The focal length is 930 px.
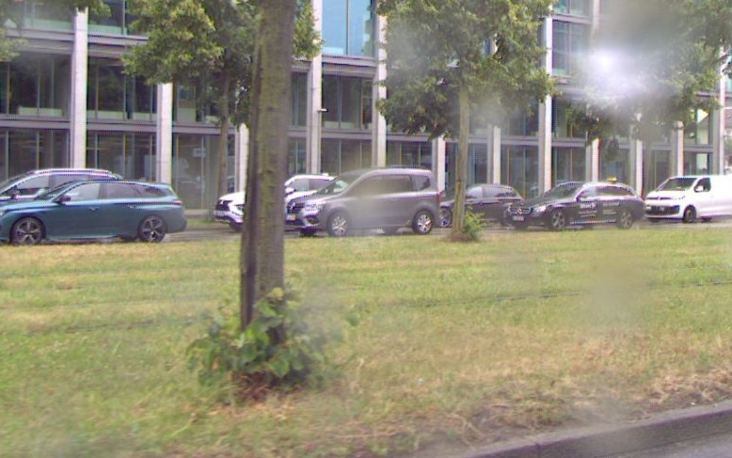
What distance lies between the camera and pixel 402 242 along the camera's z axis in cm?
1819

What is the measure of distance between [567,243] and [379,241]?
369 cm

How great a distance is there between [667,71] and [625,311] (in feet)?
105

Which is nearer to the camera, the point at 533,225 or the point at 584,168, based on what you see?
the point at 533,225

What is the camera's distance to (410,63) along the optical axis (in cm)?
3673

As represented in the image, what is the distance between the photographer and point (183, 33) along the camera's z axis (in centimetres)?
2704

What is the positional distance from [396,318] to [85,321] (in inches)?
110

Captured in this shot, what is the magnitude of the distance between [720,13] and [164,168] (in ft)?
79.9

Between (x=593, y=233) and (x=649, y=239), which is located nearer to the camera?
(x=649, y=239)

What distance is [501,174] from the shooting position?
176ft

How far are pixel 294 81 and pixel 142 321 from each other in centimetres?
397

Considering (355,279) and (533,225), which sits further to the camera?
(533,225)

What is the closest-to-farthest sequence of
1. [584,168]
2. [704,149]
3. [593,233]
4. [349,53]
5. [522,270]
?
1. [522,270]
2. [593,233]
3. [349,53]
4. [584,168]
5. [704,149]

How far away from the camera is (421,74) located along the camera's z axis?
34.4 m

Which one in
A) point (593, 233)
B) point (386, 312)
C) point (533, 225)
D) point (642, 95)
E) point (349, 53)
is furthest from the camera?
point (349, 53)

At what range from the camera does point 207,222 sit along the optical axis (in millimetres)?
28423

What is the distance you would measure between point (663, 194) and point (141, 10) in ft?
68.4

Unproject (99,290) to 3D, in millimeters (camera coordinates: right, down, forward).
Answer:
(-2970, 648, 10400)

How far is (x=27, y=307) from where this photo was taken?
9013 mm

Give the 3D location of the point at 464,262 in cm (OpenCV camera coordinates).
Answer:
(147, 47, 1394)

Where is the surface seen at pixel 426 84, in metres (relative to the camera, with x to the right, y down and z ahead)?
(2.26, -5.20, 34.16)

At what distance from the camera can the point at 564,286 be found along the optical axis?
37.6 ft

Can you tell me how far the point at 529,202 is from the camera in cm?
2843
